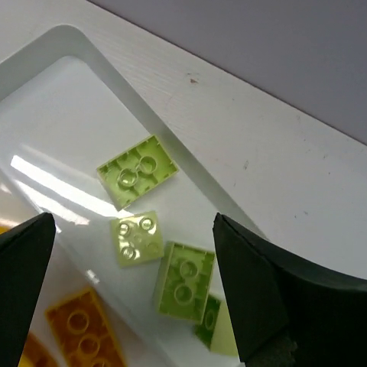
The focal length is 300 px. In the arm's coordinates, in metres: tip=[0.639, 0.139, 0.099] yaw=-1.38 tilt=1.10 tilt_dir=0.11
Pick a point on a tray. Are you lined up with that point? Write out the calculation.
Tray: at (101, 64)
Going straight down, the gripper lands at: (124, 228)
Offset right in the picture ≈ -0.020 m
Offset up in the picture ≈ 0.117 m
Picture right, in the arm's axes = (cos(yaw), sin(yaw)) = (cos(-1.38), sin(-1.38)) = (0.190, -0.982)
Picture up, in the arm's axes = (-sin(yaw), cos(yaw)) = (0.982, 0.190)
Move = offset right × picture right + offset up × picture up = -0.020 × (0.190, -0.982) + 0.117 × (0.982, 0.190) = (0.111, 0.042) m
New position = tip + move = (0.639, 0.139) + (0.111, 0.042) = (0.750, 0.181) m
Length of the move = √(0.111² + 0.042²) = 0.119 m
Lined up (within 0.02 m)? 0.119 ≥ 0.02, so no
